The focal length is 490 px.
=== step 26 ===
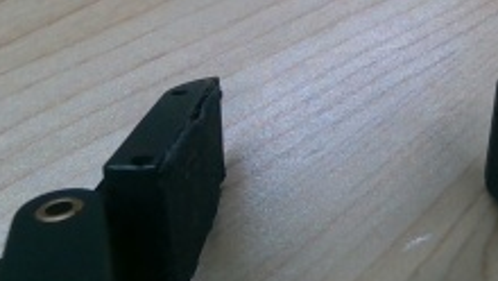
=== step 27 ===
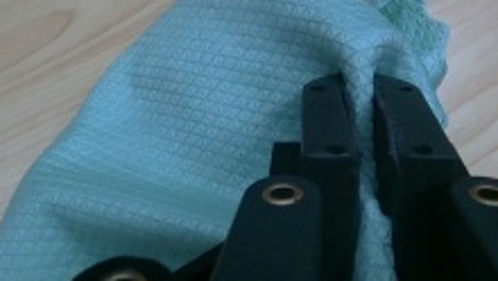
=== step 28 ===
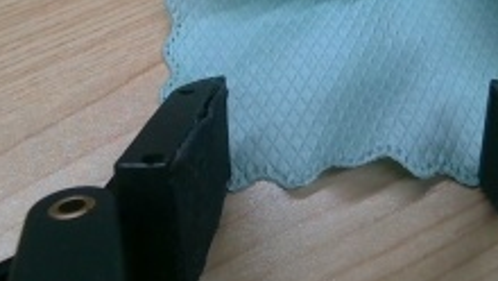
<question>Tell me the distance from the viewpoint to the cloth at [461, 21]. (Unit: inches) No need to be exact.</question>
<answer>Its depth is about 4 inches.</answer>
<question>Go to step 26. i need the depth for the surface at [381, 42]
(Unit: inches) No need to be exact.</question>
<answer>5 inches from the camera.</answer>
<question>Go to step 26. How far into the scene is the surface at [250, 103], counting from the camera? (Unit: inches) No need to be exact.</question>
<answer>Roughly 5 inches from the viewpoint.</answer>
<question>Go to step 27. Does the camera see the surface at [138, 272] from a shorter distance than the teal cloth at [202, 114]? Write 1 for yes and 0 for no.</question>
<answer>1</answer>
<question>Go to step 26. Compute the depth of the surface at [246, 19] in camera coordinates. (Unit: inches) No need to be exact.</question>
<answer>5 inches or so.</answer>
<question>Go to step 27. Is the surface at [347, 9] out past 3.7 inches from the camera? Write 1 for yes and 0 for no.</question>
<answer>1</answer>
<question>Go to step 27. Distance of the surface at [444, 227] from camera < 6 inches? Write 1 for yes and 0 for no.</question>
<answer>1</answer>
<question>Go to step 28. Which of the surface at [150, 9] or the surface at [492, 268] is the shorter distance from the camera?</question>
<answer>Should be the surface at [492, 268].</answer>
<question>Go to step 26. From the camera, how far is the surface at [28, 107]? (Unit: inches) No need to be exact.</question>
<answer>Approximately 5 inches.</answer>
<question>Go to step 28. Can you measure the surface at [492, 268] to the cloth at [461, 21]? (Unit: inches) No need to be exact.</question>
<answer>About 2 inches apart.</answer>
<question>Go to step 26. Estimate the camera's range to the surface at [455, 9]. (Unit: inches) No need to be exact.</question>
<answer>Close to 5 inches.</answer>
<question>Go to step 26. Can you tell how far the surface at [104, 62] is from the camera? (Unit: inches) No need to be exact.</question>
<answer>Looks like 5 inches.</answer>
